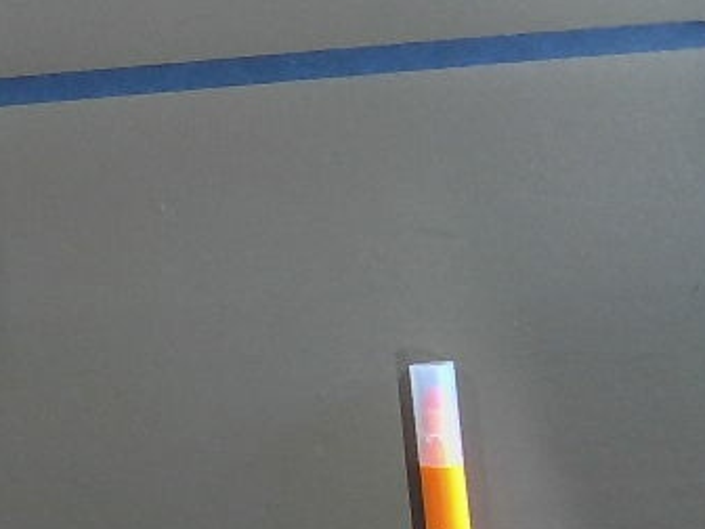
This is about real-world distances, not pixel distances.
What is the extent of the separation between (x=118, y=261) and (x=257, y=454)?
0.279ft

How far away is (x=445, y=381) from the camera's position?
1.166ft

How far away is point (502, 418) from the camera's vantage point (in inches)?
14.15

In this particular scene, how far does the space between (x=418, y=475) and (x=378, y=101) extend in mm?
135

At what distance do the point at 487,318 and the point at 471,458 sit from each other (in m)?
0.051

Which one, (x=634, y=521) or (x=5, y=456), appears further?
(x=634, y=521)

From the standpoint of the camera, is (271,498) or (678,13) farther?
(678,13)

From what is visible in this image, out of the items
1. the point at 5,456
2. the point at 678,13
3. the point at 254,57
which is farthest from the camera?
the point at 678,13

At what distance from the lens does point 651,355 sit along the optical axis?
36.9 cm

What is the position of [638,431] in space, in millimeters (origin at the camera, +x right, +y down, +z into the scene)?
(103, 61, 367)

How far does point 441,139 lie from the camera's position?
14.21 inches

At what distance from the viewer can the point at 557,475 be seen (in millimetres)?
361

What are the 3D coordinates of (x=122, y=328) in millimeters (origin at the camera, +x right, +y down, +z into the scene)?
(-81, 23, 340)

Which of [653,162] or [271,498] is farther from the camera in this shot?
[653,162]

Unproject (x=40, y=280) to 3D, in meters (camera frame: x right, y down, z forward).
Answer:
(-0.110, 0.005, 0.336)

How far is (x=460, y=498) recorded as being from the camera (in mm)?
352

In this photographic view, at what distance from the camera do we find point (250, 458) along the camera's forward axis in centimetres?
34.4

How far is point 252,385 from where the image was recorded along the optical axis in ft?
1.135

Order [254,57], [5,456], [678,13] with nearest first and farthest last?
1. [5,456]
2. [254,57]
3. [678,13]

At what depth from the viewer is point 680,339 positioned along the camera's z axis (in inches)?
14.60

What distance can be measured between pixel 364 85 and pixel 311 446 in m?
0.131

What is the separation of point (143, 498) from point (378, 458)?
8.5 centimetres

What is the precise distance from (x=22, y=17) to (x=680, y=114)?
0.239m
